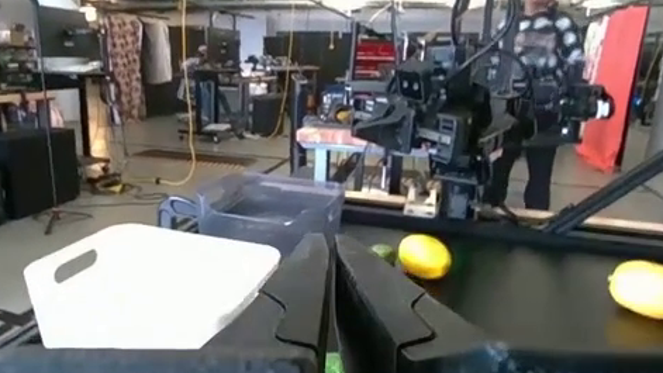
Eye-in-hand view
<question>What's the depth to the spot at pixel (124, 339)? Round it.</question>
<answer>34 centimetres</answer>
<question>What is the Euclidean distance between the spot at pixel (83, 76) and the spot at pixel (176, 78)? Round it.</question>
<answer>108 centimetres</answer>
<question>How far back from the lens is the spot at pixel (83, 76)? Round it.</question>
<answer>384 centimetres</answer>
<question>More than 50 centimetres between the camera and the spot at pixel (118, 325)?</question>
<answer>No</answer>
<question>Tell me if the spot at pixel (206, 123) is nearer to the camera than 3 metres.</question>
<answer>No</answer>
